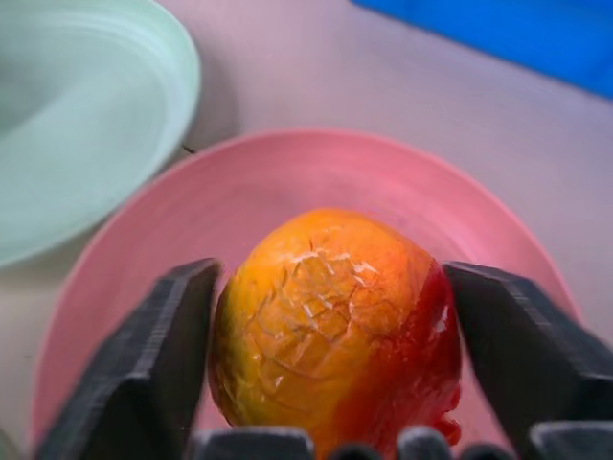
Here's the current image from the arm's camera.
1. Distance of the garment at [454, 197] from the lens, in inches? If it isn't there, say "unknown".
unknown
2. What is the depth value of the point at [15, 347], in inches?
5.6
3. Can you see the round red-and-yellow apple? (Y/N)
Y.
